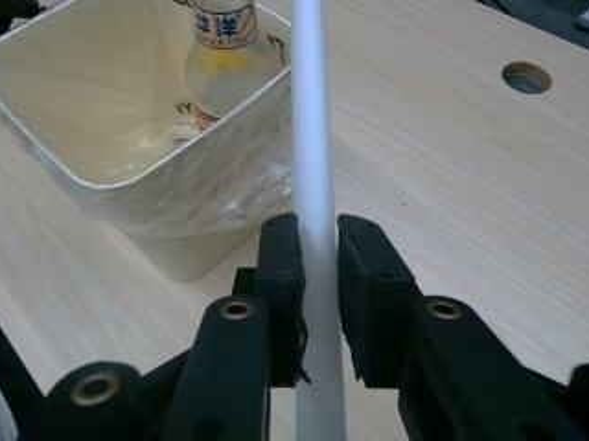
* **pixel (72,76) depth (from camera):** 29 centimetres
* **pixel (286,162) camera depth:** 27 centimetres
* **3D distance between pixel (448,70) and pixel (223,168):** 32 centimetres
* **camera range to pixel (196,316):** 30 centimetres
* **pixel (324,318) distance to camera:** 9 centimetres
